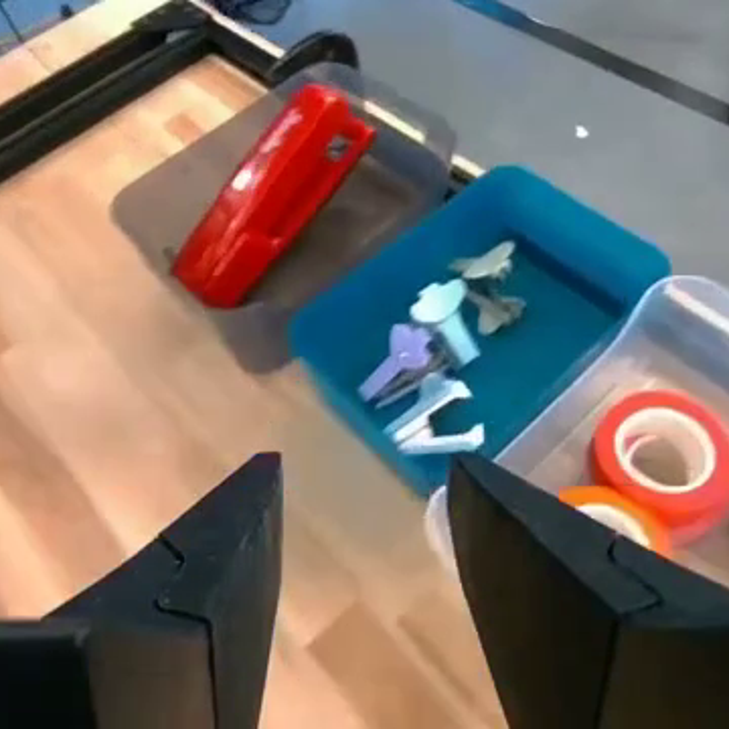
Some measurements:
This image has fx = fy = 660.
<question>To wedge a folded napkin into the gap between the slim bright red stapler and the red roll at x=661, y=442, which side of the red roll should it go against, from the camera's view: left or right?</question>
<answer>left</answer>
<question>Sorting the slim bright red stapler and the red roll by pixel x in descending order, which comes first, the red roll or the slim bright red stapler?</question>
<answer>the red roll</answer>
